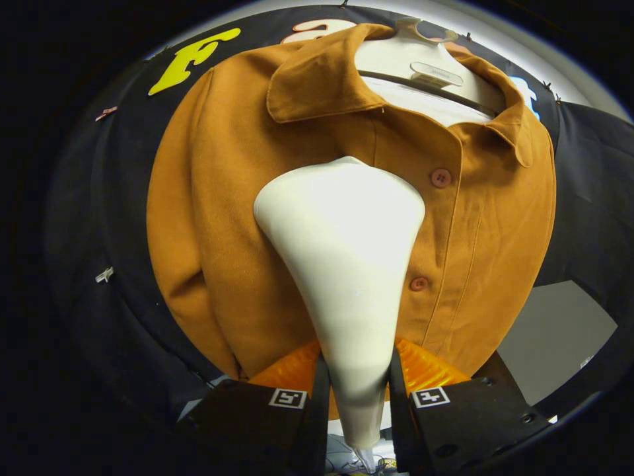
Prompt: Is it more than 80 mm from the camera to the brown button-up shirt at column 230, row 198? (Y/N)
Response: Y

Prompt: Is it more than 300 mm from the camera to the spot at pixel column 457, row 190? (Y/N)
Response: N

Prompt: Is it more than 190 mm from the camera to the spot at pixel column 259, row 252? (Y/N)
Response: N

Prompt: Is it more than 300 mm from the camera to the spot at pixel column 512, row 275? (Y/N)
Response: N

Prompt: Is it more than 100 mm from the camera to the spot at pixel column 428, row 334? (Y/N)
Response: Y

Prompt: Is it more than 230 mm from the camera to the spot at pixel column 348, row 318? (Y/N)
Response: N

